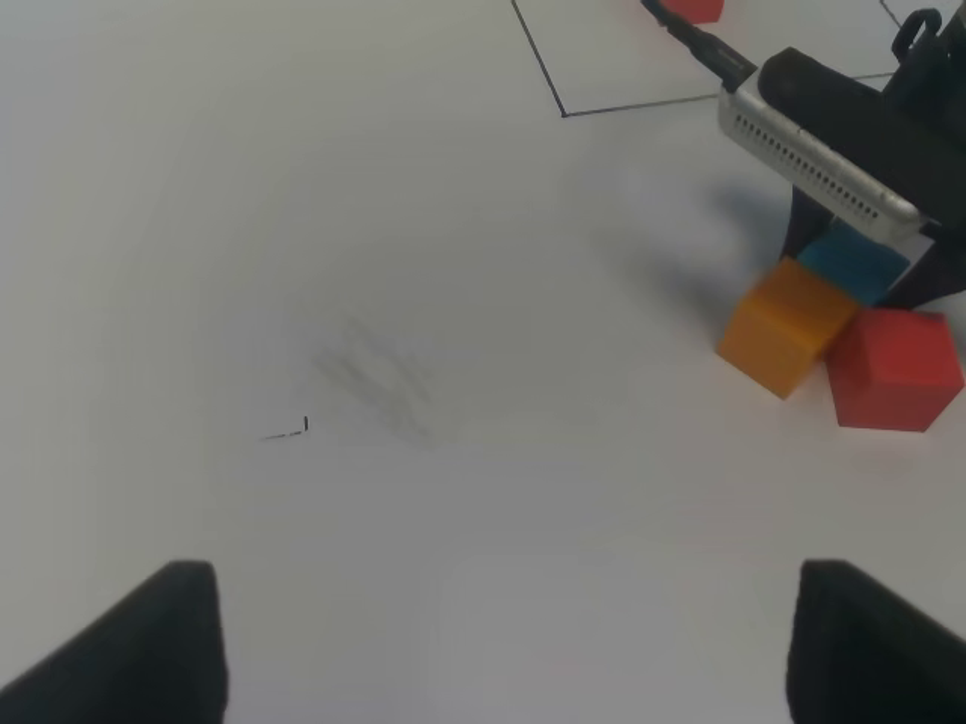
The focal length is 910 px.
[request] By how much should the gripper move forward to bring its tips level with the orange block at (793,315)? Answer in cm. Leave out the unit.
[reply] 26
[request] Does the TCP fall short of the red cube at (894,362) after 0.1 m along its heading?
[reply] Yes
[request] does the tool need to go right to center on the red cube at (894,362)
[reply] Yes
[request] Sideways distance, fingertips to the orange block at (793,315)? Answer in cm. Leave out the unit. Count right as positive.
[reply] +12
